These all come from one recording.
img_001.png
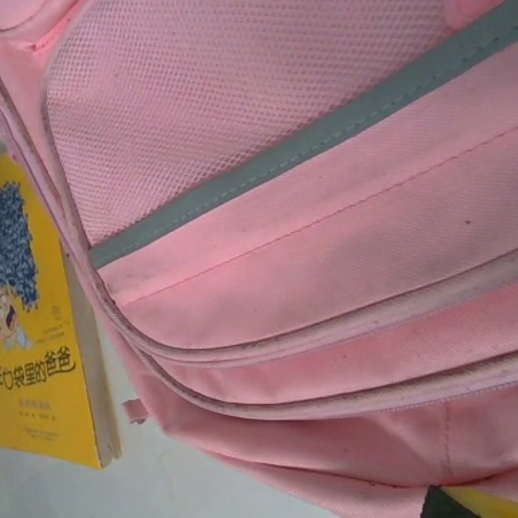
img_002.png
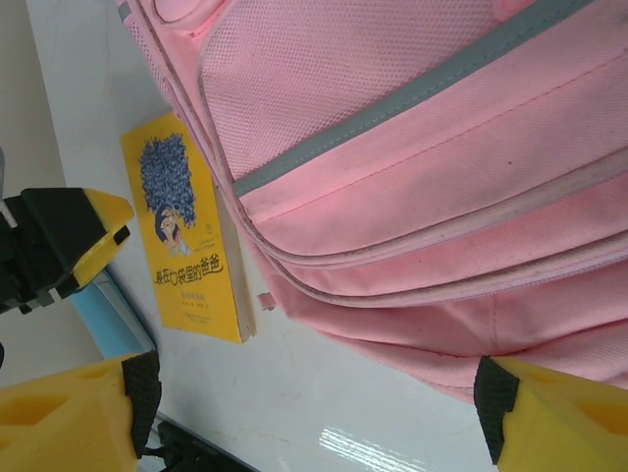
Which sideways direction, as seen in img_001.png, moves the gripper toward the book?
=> left
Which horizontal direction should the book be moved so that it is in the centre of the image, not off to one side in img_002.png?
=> right
